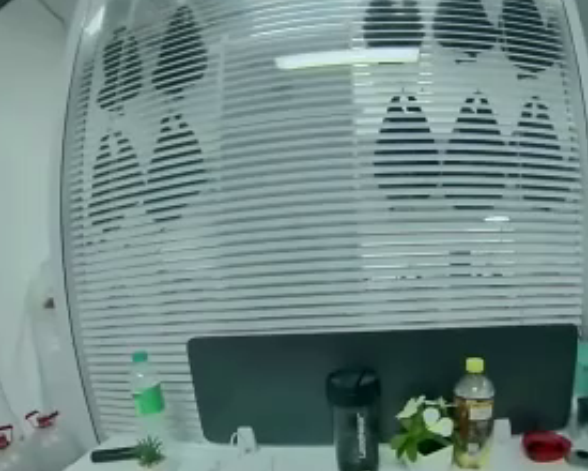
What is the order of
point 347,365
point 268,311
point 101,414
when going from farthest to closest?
1. point 101,414
2. point 268,311
3. point 347,365

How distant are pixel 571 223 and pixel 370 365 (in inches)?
20.53

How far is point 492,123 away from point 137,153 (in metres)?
0.793

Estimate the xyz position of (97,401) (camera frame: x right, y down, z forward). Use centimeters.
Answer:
(-53.6, 39.1, 74.3)

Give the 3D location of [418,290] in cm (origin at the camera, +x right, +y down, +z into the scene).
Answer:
(24.3, 10.2, 60.1)

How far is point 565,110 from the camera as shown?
0.566 meters

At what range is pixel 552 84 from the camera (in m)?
0.580

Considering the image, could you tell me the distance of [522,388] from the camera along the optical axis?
46.2 cm

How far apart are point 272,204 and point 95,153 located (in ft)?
1.650

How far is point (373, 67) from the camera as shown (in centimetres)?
68.3

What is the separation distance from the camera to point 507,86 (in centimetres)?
60.7

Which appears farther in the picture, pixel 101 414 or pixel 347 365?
pixel 101 414

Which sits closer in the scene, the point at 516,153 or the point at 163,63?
the point at 516,153

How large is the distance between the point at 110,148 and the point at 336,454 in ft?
2.834

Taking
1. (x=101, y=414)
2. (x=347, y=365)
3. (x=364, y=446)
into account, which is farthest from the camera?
(x=101, y=414)

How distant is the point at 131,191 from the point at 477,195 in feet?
2.528

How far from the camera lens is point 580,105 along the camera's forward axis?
0.531 m

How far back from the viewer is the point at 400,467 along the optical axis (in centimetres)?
43.6

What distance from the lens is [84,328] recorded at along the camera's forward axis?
768 mm

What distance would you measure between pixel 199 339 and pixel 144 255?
0.255m

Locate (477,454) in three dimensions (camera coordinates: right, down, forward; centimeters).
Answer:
(30.1, 36.3, 39.7)

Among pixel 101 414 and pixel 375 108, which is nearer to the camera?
pixel 375 108

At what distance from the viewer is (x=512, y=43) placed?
61.5 cm
